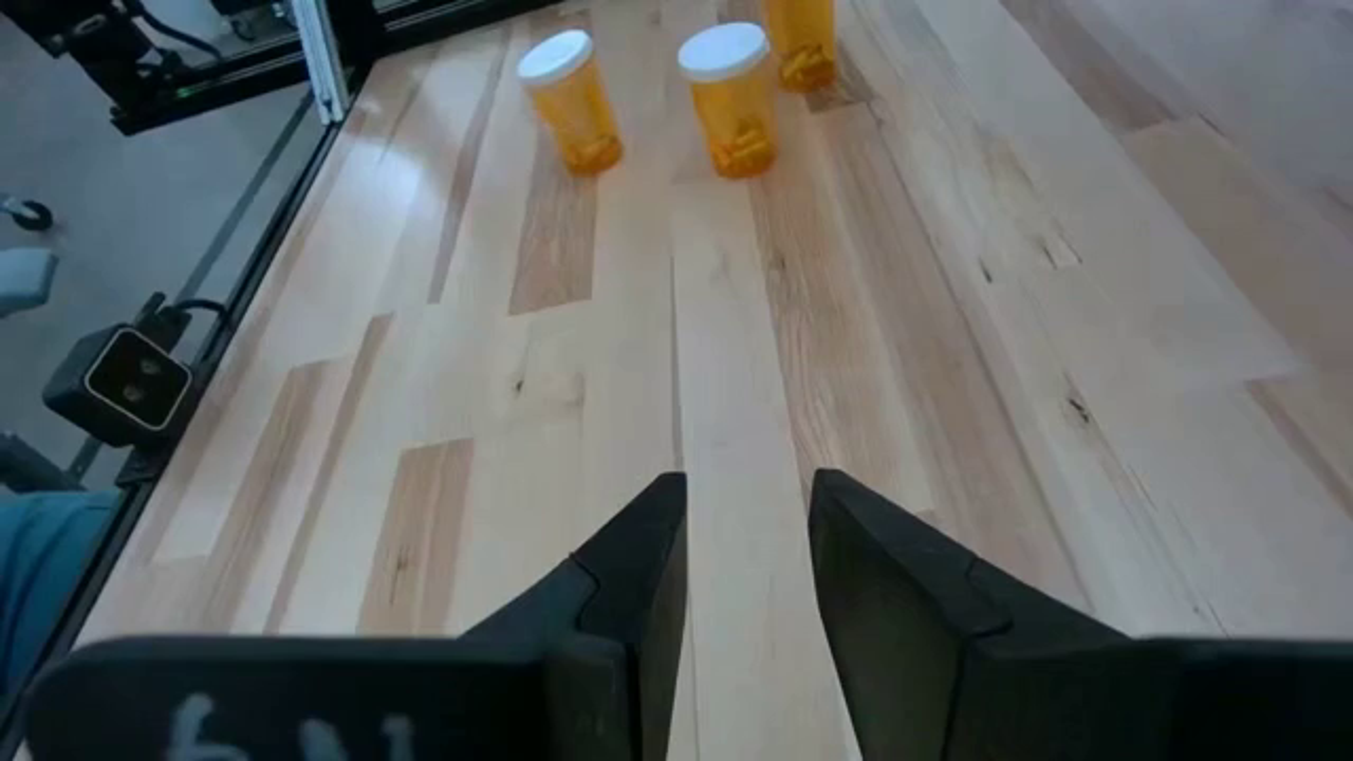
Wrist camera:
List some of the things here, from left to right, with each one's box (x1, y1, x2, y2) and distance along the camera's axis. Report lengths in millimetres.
black camera: [42, 294, 194, 446], 339 mm
orange pill bottle: [518, 30, 624, 175], 370 mm
orange pill bottle: [679, 23, 778, 180], 329 mm

